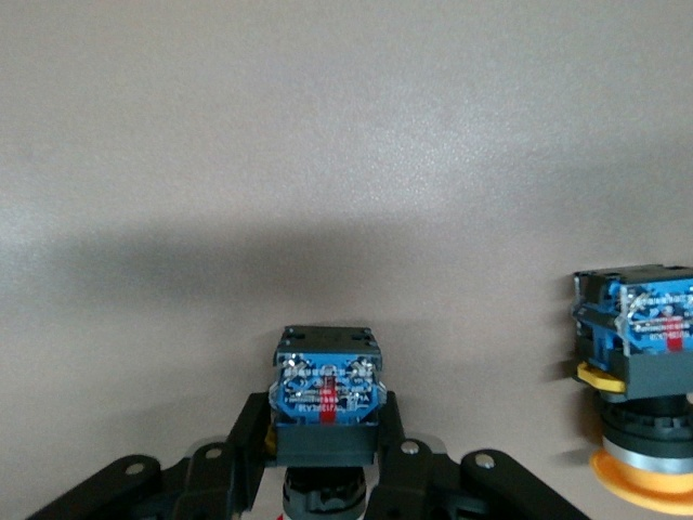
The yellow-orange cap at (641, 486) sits 13.7 cm from the camera.
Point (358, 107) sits 14.3 cm from the camera.
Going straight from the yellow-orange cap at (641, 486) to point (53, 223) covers 21.9 cm.
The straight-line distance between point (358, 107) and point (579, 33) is 8.0 cm.
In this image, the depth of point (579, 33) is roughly 14.2 cm.
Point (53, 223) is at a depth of 14.6 cm.
